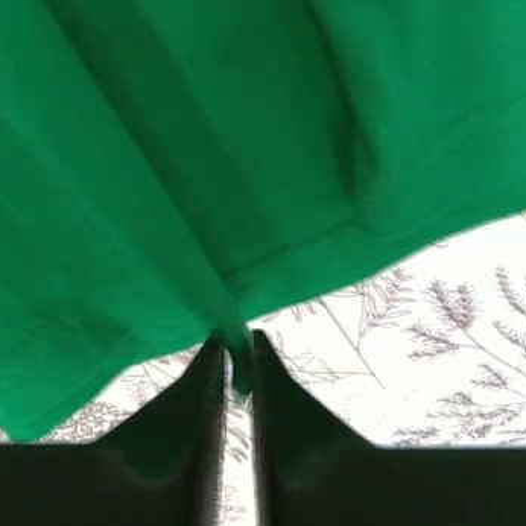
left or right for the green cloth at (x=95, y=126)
left
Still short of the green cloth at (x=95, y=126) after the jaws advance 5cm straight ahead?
no
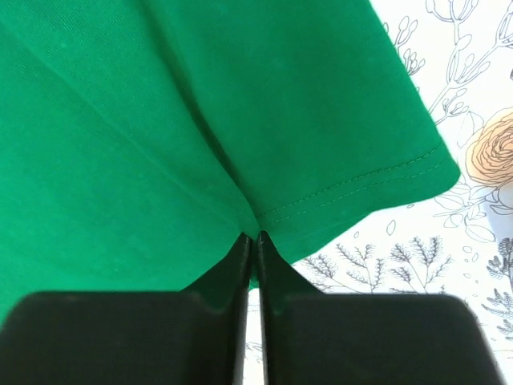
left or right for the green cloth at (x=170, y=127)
left
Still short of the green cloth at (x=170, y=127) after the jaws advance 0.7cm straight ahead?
yes
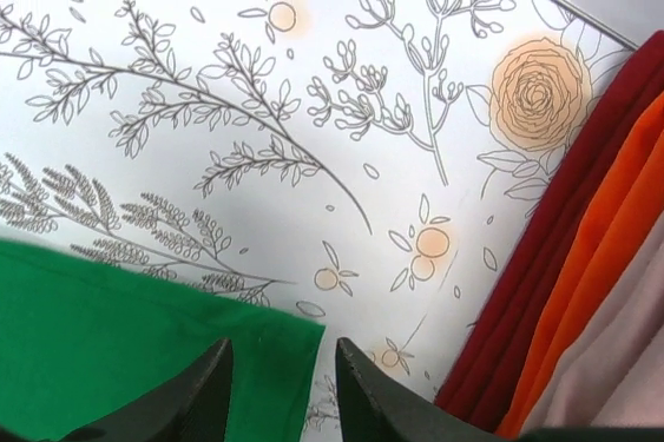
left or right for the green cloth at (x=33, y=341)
left
